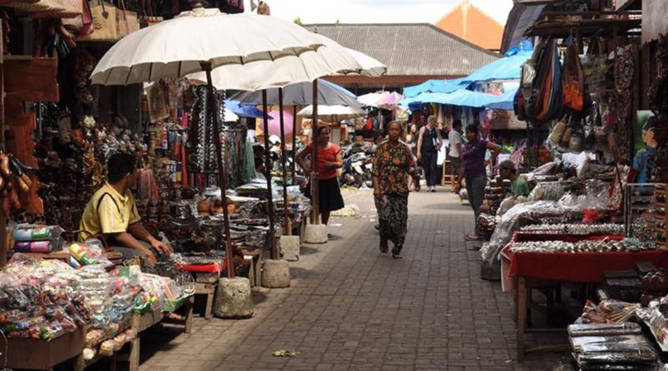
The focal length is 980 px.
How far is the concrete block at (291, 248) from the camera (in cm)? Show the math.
Opposite edges: (290, 235), (290, 261)
Real size ≈ 35.9 cm
Size in the image = 261 - 235 = 26 px
Distance = focal length × real size / size in the image = 980 × 35.9 / 26 = 1353.2 cm
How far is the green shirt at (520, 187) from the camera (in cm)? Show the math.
Opposite edges: (520, 175), (520, 195)
Real size ≈ 28.0 cm
Size in the image = 195 - 175 = 20 px
Distance = focal length × real size / size in the image = 980 × 28.0 / 20 = 1372.0 cm
